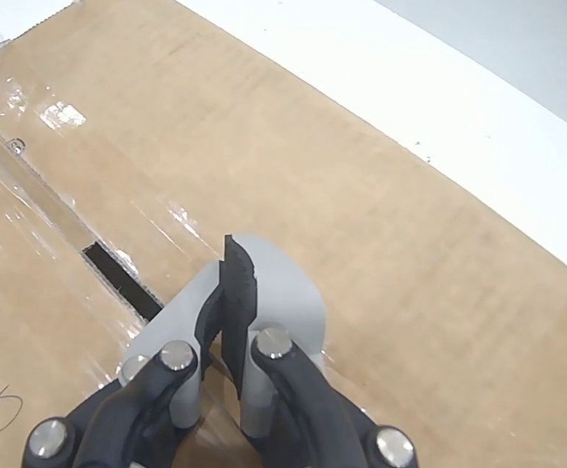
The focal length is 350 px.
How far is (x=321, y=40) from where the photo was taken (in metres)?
0.433

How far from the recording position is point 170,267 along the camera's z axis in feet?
0.423

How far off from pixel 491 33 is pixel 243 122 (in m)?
1.716

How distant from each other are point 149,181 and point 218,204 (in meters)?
0.032

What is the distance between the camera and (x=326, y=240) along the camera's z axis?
0.140 metres

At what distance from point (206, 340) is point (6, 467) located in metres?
0.078

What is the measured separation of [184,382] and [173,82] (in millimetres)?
145

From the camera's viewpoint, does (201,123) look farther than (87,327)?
Yes

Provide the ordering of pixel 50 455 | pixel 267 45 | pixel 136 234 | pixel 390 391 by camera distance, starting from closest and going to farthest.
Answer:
pixel 50 455
pixel 390 391
pixel 136 234
pixel 267 45

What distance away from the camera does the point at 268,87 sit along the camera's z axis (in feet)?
0.569

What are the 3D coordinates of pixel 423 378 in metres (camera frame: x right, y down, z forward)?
(0.045, 0.047, 0.115)

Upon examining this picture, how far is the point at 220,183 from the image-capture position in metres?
0.148

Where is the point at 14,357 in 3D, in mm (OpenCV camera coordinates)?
(-93, 42, 104)

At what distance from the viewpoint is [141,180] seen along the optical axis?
0.472 ft

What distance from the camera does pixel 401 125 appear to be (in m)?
0.388

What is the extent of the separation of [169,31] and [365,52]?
30.8cm

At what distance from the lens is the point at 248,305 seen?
3.86 inches

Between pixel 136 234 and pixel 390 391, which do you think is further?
pixel 136 234

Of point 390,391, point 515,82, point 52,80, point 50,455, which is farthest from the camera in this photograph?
point 515,82

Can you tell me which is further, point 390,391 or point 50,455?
point 390,391

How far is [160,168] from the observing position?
147 mm

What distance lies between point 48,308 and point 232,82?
0.130m

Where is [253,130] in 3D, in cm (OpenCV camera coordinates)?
(-1.5, -4.6, 16.2)
